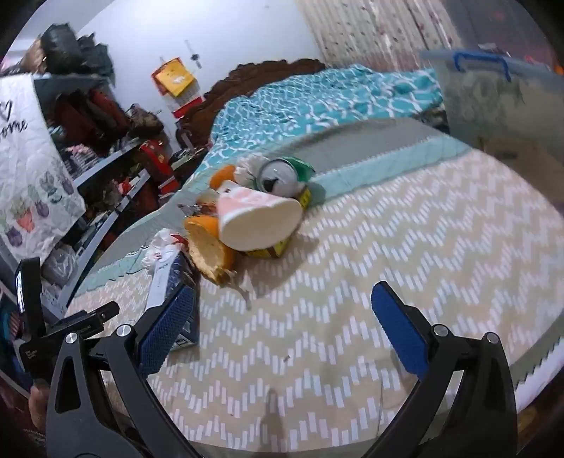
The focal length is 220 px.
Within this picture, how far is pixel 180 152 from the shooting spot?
1.965m

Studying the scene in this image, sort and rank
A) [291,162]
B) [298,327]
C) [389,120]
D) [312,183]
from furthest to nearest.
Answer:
[389,120], [312,183], [291,162], [298,327]

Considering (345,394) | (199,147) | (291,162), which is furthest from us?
(199,147)

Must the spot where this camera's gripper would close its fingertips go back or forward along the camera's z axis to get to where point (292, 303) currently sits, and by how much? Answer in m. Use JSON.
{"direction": "forward", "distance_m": 0.060}

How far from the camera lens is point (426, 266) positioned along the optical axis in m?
0.157

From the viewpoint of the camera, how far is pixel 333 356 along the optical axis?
136mm

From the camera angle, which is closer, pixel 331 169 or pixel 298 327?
pixel 298 327

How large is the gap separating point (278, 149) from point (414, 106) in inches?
16.88

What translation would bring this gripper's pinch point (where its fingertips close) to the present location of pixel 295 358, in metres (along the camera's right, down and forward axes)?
(0.010, 0.066, 0.017)

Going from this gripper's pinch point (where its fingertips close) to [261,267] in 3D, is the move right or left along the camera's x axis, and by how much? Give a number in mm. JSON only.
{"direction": "left", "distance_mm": 24}

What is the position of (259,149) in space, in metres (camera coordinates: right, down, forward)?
(-0.065, -0.227, 0.612)

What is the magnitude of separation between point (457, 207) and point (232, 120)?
1.956 metres

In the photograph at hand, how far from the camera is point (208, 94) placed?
1.920m

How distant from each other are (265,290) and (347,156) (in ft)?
0.981

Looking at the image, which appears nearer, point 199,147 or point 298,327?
point 298,327

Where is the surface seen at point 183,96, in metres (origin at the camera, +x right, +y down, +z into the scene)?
(-1.064, -1.411, 1.872)

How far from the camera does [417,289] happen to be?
0.146 metres

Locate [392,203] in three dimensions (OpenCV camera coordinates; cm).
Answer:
(13.3, -2.8, 23.7)

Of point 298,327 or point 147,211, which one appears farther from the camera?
point 147,211

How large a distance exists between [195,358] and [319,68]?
264.4 cm

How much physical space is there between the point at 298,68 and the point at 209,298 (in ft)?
8.117

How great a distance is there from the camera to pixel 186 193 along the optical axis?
0.666 m

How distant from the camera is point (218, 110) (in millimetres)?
1999

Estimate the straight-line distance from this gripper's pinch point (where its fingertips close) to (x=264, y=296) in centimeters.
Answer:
8.8

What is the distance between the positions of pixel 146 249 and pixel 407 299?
497 mm

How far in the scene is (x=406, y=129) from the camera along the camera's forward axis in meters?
0.388

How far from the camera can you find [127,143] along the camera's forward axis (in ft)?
5.218
